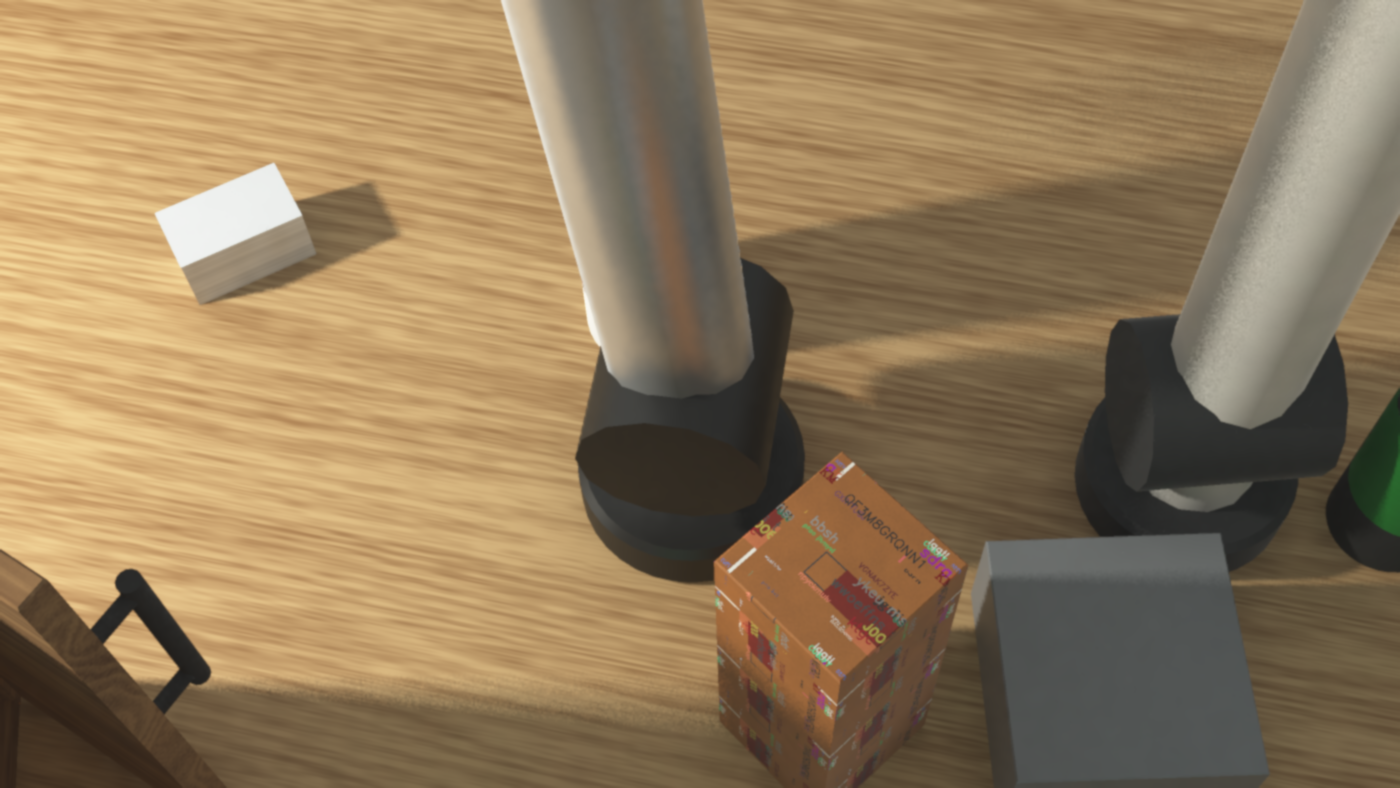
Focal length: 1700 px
Does the box at column 832, row 629 lie beyond 100 centimetres of the camera?
No
Check which of the block at column 236, row 233 and the point at column 1230, row 318 is farther from the camera.
The block at column 236, row 233
I'm trying to figure out if the point at column 723, row 123 or the point at column 589, row 753 is closer to the camera. Which?
The point at column 589, row 753
